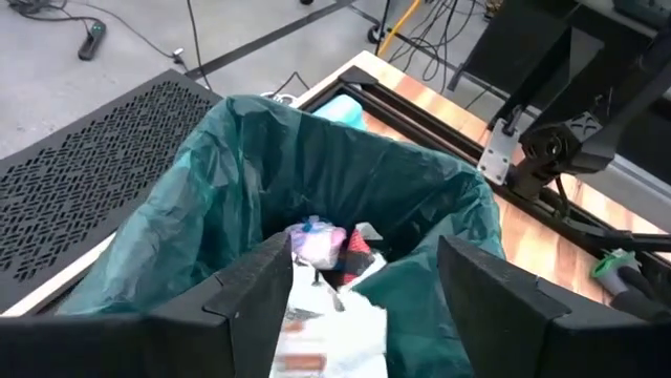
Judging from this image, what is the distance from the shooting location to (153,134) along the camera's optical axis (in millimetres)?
720

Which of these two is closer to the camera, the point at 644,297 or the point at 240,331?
the point at 240,331

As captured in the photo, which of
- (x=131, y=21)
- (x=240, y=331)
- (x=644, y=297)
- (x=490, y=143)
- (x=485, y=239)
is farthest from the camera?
(x=131, y=21)

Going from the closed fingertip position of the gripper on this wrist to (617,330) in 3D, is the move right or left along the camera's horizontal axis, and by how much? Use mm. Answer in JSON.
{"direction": "right", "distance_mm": 29}

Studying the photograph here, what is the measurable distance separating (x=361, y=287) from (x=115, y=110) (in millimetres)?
748

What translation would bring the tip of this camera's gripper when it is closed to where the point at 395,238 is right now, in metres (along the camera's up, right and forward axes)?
(-0.020, 0.038, 0.173)

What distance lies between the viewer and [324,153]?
246 mm

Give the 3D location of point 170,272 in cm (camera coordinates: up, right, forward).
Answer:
(-4.0, -8.4, 17.0)

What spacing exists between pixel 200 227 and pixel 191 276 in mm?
29

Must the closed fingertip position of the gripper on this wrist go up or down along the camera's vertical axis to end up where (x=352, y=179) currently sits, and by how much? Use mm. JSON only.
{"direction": "up", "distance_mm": 29}

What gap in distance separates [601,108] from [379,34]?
2.253 metres

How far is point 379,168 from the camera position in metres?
0.250

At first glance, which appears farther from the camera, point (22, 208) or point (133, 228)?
point (22, 208)

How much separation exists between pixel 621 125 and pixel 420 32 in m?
2.351

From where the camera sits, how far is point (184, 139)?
28.97 inches

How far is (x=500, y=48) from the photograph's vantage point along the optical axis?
200.6 centimetres

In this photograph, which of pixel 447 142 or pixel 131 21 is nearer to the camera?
pixel 447 142

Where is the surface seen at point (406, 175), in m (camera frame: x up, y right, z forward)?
(0.012, 0.050, 0.250)

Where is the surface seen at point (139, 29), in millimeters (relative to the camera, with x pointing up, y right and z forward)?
(887, -1089, 1844)

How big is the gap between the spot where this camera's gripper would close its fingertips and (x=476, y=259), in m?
0.035

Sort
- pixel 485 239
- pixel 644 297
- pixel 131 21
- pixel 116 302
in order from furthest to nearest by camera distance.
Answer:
pixel 131 21
pixel 644 297
pixel 485 239
pixel 116 302

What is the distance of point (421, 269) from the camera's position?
218 mm

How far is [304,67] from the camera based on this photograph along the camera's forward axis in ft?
6.713

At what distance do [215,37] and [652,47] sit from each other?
6.771ft

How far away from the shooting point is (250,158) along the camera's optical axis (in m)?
0.225

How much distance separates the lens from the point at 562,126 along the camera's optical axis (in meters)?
0.482

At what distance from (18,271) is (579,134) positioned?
836mm
